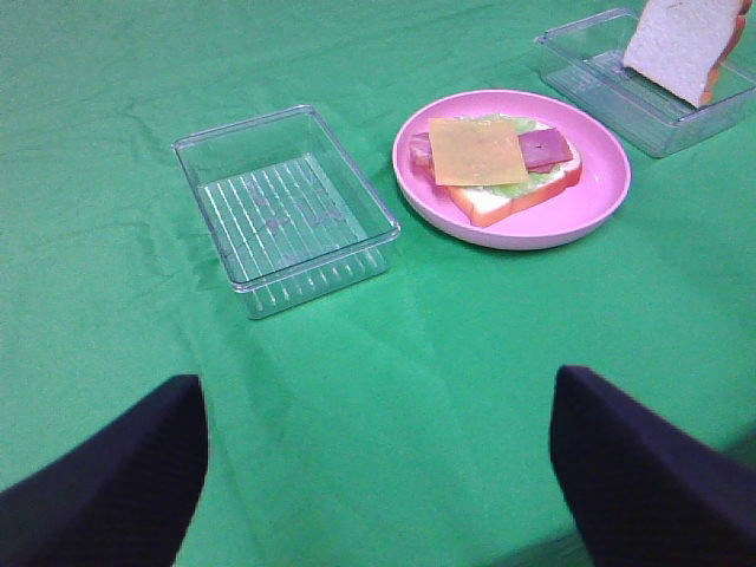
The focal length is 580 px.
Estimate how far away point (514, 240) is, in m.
0.467
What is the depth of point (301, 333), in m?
0.437
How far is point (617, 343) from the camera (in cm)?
43.1
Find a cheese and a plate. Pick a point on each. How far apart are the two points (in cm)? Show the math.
Cheese: pixel (476, 152), depth ≈ 52.7 cm
Plate: pixel (571, 215), depth ≈ 51.4 cm
Gap in the image plane ≈ 9.9 cm
Depth gap = 52.7 − 51.4 = 1.3 cm
Total distance = √(gap in the image plane² + depth gap²) = √(9.9² + 1.3²) = 10.0 cm
